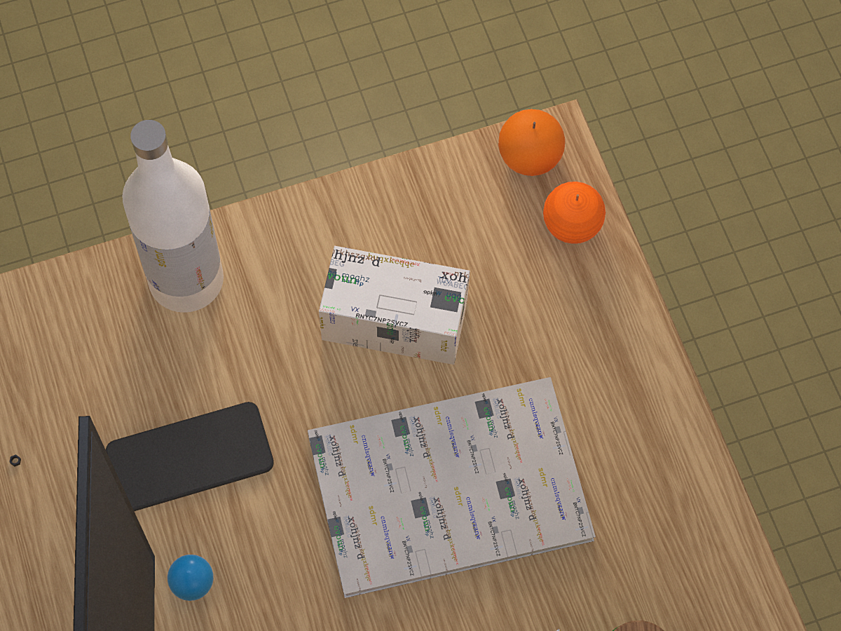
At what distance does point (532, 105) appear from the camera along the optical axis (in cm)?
276.9

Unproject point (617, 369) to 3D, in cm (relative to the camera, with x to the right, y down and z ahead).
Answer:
(19.5, 5.4, 181.6)

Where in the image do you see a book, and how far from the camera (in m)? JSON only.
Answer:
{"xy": [449, 486], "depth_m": 1.752}

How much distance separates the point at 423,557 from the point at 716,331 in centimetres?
101.8

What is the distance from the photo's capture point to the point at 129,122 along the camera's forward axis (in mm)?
2751

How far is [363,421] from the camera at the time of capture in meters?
1.78

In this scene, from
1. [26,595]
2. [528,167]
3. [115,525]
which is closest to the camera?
[115,525]

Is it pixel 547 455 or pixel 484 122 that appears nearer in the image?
pixel 547 455

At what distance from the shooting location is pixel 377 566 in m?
1.72

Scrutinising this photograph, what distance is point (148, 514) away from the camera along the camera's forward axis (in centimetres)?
175.3

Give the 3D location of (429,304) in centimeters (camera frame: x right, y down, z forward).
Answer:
(0.9, -1.0, 176.0)

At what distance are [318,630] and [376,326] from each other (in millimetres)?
293

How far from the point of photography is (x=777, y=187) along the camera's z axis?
272.0cm

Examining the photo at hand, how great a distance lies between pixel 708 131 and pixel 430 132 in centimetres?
41.7

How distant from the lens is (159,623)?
1713 millimetres

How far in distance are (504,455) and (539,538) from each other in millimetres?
89

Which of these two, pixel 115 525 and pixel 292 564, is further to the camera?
pixel 292 564

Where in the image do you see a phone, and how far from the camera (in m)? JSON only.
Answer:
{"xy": [191, 455], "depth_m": 1.768}

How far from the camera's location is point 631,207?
2704 millimetres
